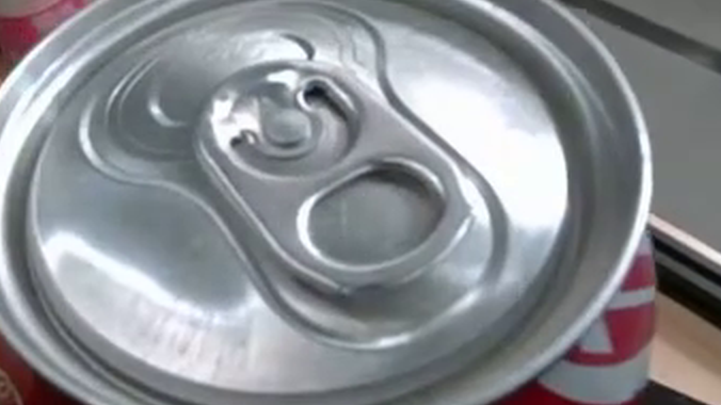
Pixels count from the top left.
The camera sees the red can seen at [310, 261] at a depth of 0.06 meters.
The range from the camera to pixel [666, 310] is 0.38 meters.
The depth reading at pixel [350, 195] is 0.06 meters.
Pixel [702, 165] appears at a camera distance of 1.59 meters.
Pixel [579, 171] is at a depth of 0.07 meters.
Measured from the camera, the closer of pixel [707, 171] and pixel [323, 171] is pixel [323, 171].
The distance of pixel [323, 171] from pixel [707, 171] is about 1.68 meters.
